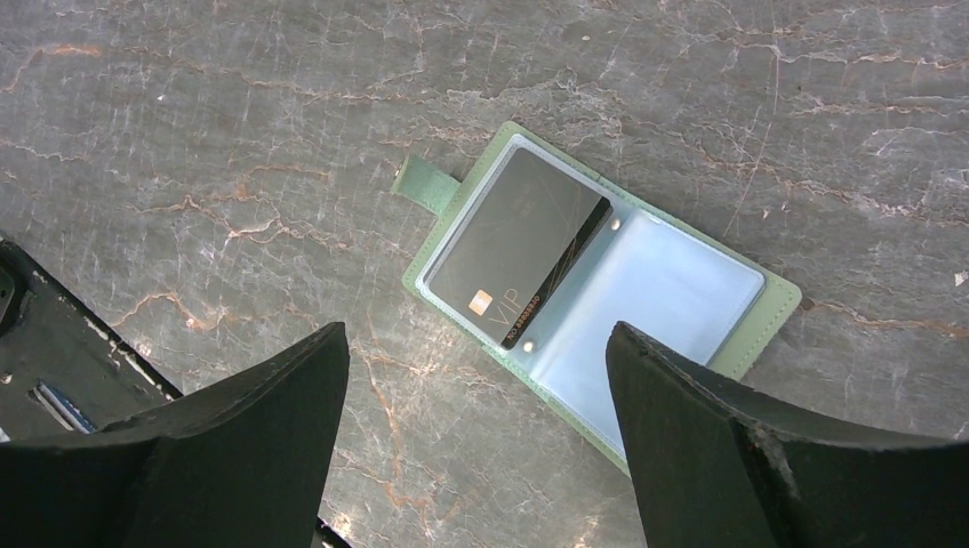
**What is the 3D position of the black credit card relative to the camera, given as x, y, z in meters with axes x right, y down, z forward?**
(0.010, -0.005, 0.241)

